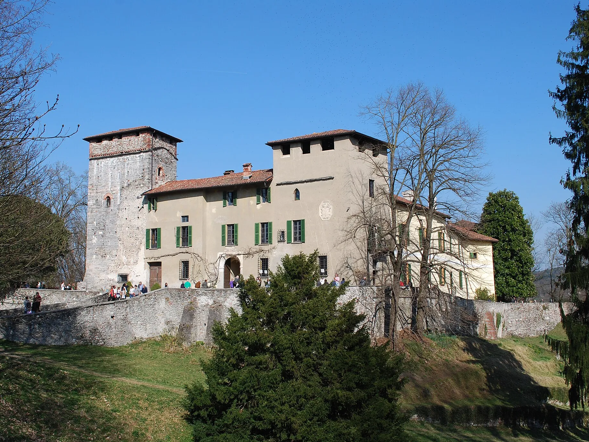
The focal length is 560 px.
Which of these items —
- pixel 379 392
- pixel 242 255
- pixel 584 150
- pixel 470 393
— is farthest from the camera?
pixel 242 255

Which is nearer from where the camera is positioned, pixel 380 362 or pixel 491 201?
pixel 380 362

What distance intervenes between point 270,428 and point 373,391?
269 centimetres

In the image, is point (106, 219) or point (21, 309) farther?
point (106, 219)

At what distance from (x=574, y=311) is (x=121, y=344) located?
19.3m

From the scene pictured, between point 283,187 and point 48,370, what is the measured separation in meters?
18.1

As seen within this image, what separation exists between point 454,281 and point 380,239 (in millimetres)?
5584

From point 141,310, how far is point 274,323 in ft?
49.7

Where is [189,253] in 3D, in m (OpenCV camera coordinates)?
(-6.53, 2.03, 34.86)

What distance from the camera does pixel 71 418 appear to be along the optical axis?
1546 cm

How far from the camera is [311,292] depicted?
49.1 feet

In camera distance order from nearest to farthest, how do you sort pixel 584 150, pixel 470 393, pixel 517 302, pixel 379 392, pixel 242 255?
pixel 379 392 → pixel 584 150 → pixel 470 393 → pixel 242 255 → pixel 517 302

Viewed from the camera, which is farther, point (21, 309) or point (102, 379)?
point (21, 309)

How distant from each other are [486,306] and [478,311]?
3.99 ft

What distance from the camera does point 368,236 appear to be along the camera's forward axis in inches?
1172

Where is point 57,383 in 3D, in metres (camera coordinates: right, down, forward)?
(-7.32, 5.02, 17.28)

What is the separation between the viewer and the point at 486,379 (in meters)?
27.7

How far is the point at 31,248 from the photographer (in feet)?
49.0

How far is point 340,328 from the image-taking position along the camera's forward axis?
1434 centimetres

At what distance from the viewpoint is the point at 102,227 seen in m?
37.4

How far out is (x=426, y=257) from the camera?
28.5 metres

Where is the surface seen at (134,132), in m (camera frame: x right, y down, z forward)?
(-10.66, -5.88, 37.26)

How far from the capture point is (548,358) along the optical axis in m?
34.2
